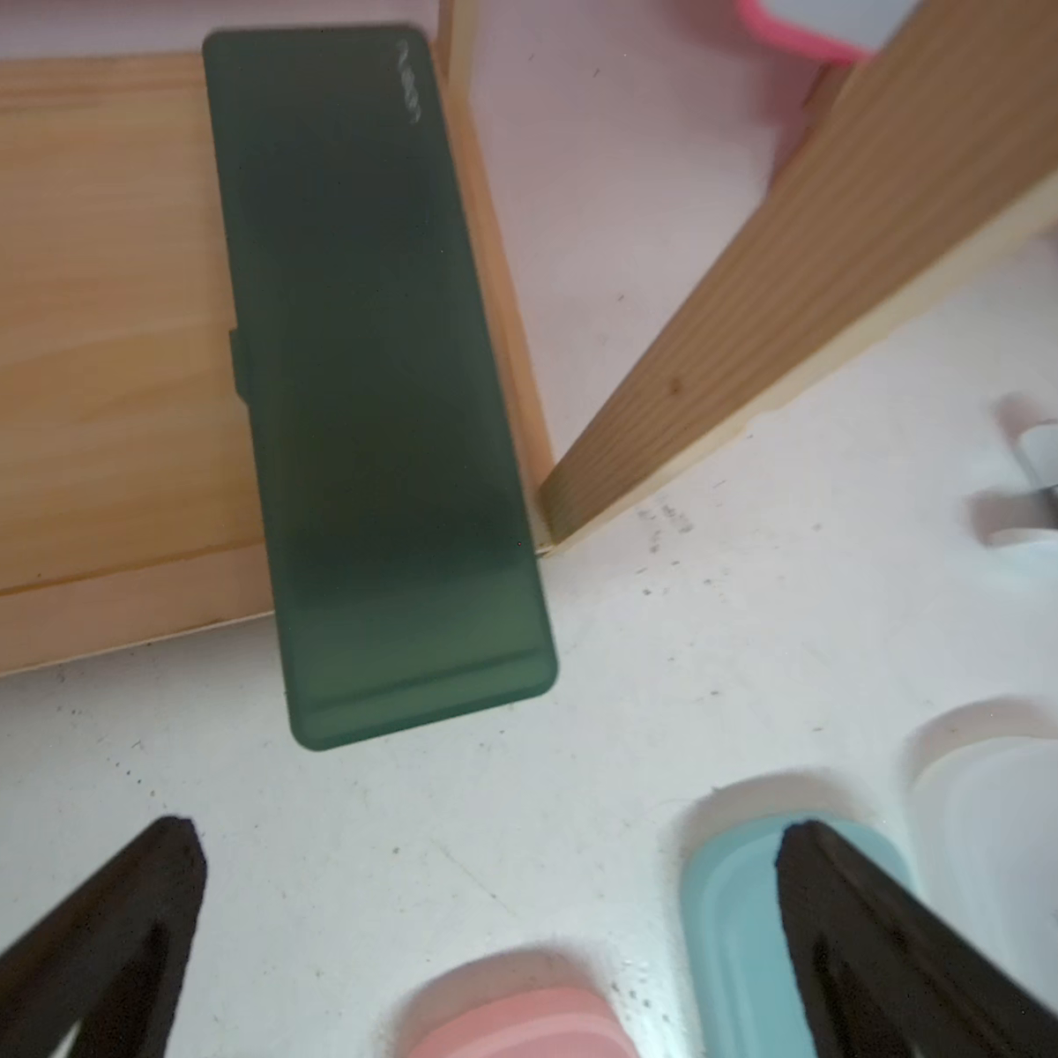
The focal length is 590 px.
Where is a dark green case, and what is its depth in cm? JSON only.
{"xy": [413, 626], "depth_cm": 15.2}
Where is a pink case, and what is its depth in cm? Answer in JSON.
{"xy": [555, 1023], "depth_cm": 16.9}
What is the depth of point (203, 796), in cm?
17.9
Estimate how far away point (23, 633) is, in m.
0.156
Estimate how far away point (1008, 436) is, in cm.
25.6
